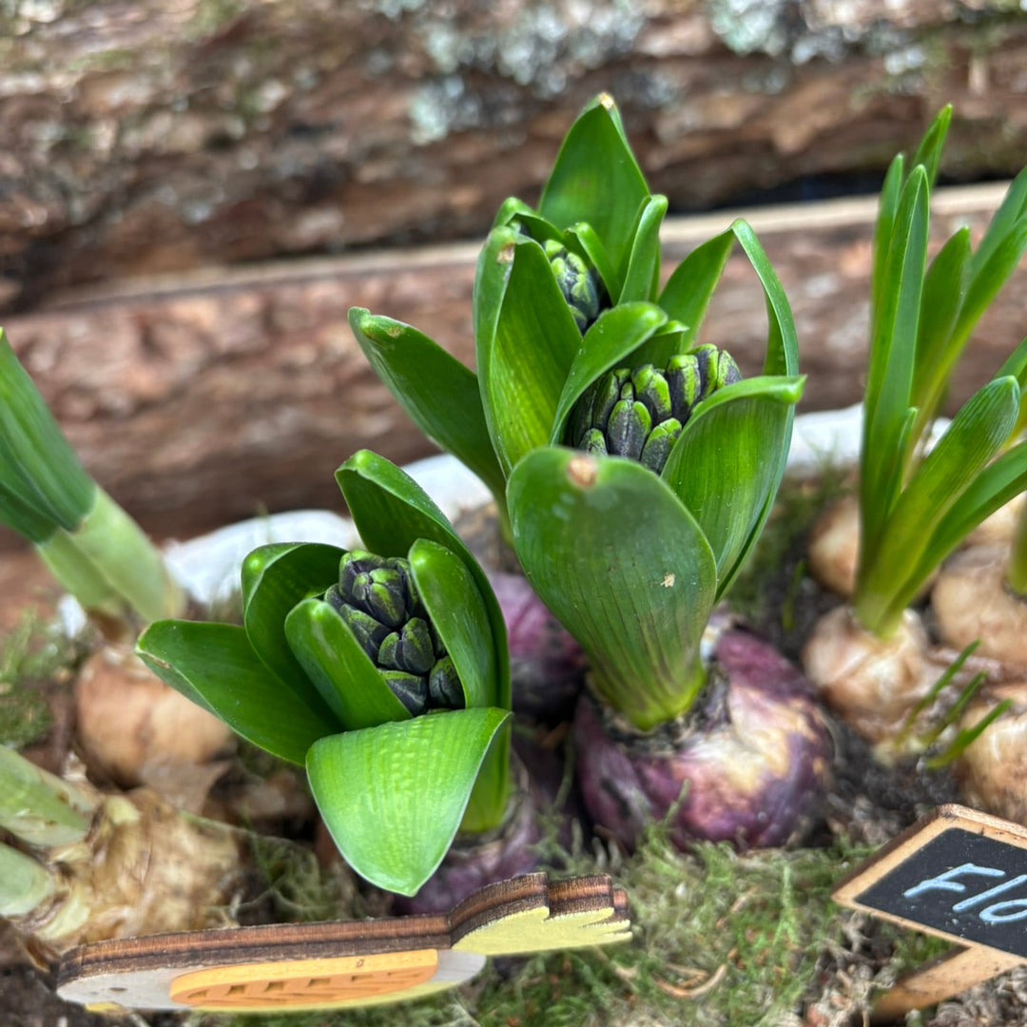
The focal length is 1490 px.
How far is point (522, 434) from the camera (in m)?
0.307
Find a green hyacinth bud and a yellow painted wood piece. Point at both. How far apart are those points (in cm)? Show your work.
Green hyacinth bud: pixel (647, 406), depth: about 28.8 cm
Yellow painted wood piece: pixel (305, 982), depth: about 31.1 cm
Difference in the image plane: about 13.7 cm
Depth difference = 31.1 - 28.8 = 2.3 cm
Total distance = sqrt(difference in the image plane^2 + depth difference^2) = sqrt(13.7^2 + 2.3^2) = 13.9 cm
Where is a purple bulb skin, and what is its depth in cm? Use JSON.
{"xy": [716, 757], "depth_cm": 34.5}
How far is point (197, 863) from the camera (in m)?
0.363
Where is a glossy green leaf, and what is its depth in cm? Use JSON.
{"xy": [894, 364], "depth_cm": 32.0}
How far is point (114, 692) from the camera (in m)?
0.392
